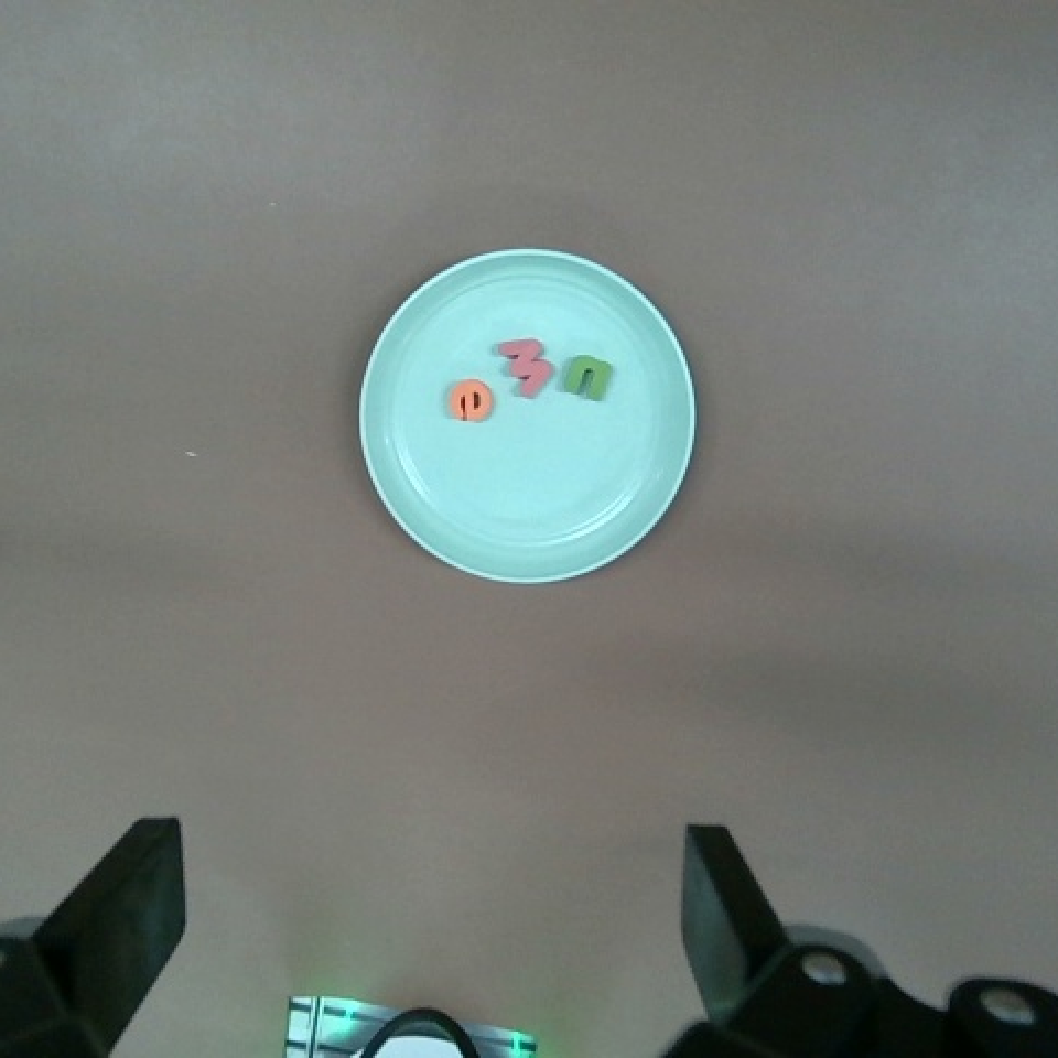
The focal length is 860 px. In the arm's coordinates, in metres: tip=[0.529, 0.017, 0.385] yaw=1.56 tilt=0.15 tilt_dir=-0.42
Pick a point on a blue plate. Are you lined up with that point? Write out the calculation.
Blue plate: pixel (532, 494)
Where the gripper would land: (510, 471)
Error right in the image ≈ 0.014 m
Error up in the image ≈ -0.015 m
Image right, in the arm's axes = (cos(yaw), sin(yaw)) = (cos(1.56), sin(1.56)) = (0.011, 1.000)
Image up, in the arm's axes = (-sin(yaw), cos(yaw)) = (-1.000, 0.011)
Move = error right × image right + error up × image up = 0.014 × (0.011, 1.000) + (-0.015) × (-1.000, 0.011) = (0.015, 0.014) m
Goal = tip + move = (0.529, 0.017) + (0.015, 0.014) = (0.544, 0.031) m
Distance to move = √(0.015² + 0.014²) = 0.021 m
Lined up (within 0.02 m)? 0.021 ≥ 0.02, so no
